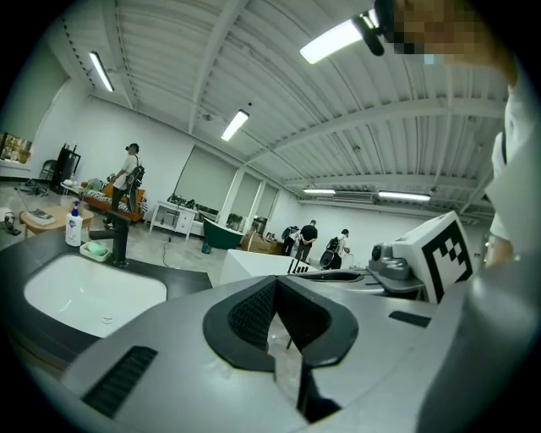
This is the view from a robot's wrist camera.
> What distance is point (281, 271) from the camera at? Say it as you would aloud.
One hundred forty-four centimetres
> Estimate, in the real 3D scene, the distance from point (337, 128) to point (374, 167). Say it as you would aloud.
One hundred thirty-eight centimetres
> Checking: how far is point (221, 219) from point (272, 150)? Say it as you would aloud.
Two hundred forty-seven centimetres
